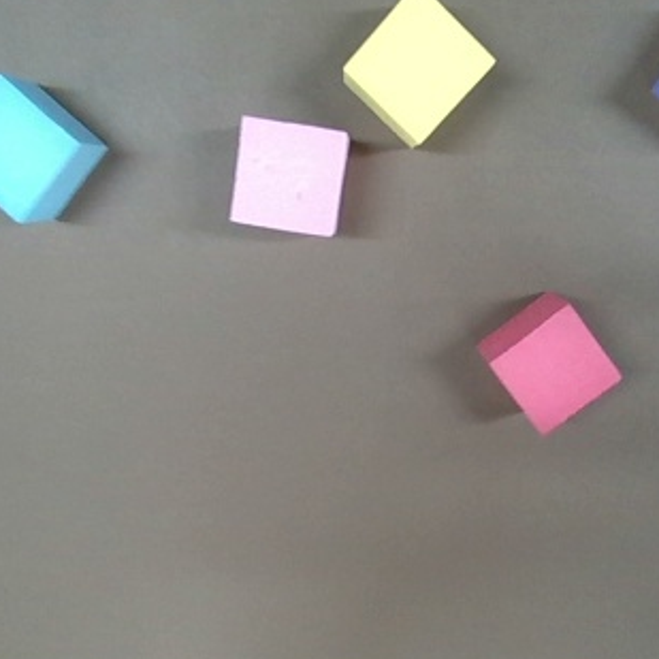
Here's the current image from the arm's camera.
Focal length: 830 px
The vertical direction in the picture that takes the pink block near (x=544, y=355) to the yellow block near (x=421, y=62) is up.
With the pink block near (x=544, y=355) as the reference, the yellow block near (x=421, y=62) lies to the left in the picture.
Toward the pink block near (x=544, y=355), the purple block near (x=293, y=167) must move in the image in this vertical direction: down.
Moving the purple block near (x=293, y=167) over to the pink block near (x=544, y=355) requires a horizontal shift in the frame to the right.
